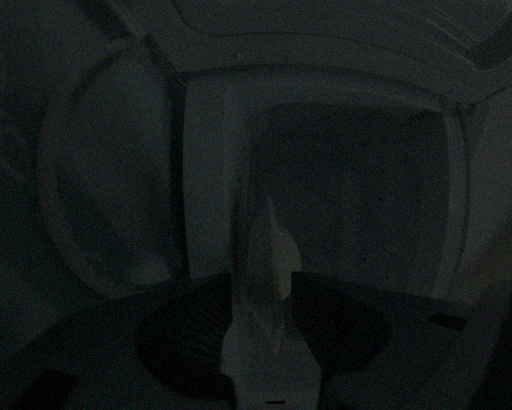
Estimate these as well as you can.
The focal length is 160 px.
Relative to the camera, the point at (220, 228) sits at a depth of 103 mm.
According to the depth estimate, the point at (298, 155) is 329 mm from the camera.
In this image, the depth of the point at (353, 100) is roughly 96 mm.
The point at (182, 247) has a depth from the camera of 132 mm.
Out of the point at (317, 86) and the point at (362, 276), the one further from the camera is the point at (362, 276).
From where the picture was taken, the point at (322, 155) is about 320 mm away.
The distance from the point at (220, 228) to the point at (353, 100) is 133 mm.
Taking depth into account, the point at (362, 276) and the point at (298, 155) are 267 mm apart.
